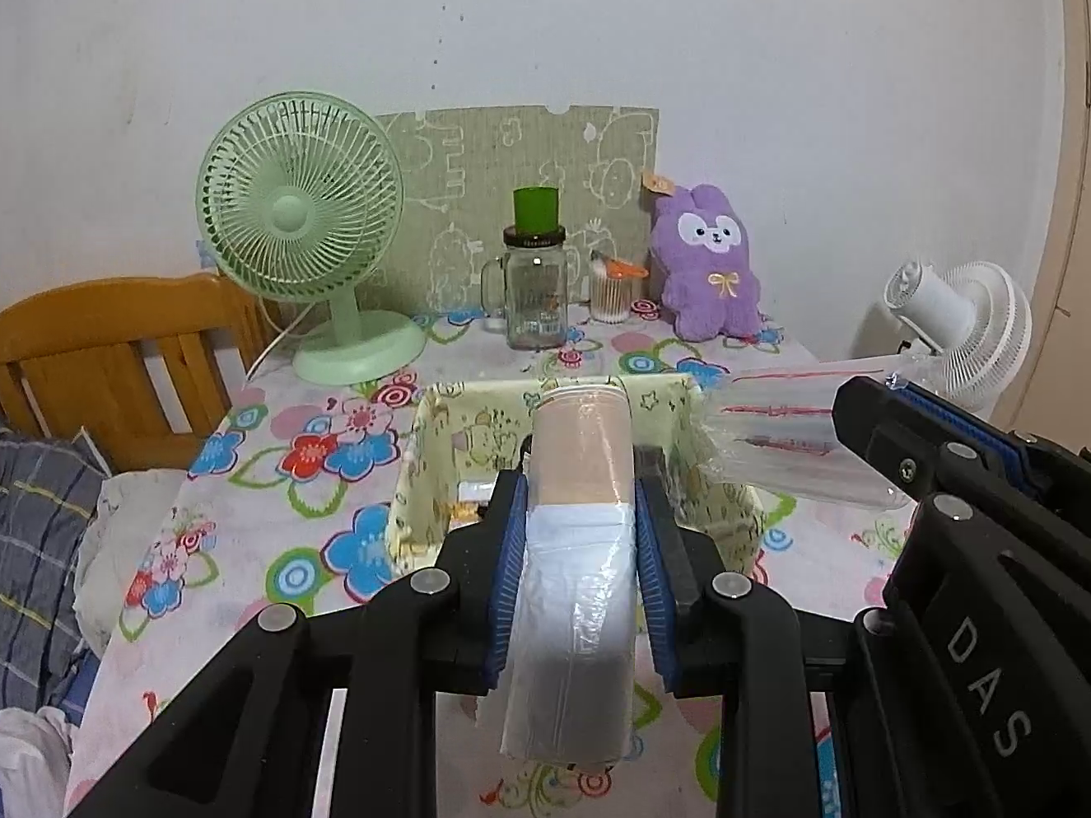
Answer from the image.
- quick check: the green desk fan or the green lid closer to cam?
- The green desk fan
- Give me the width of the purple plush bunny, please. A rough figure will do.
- About 126 millimetres
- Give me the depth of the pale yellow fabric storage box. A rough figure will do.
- About 366 millimetres
